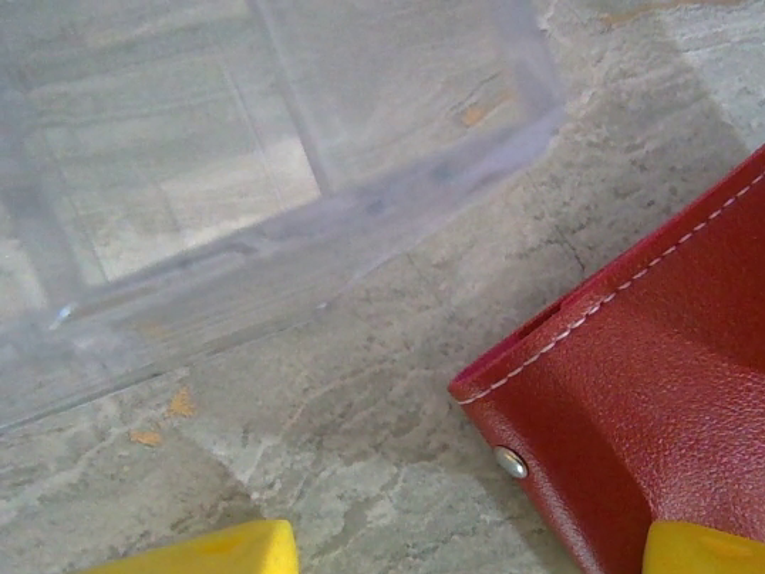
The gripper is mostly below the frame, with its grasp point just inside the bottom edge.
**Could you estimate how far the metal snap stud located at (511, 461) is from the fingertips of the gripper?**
The Euclidean distance from the gripper fingertips to the metal snap stud located at (511, 461) is 17 millimeters.

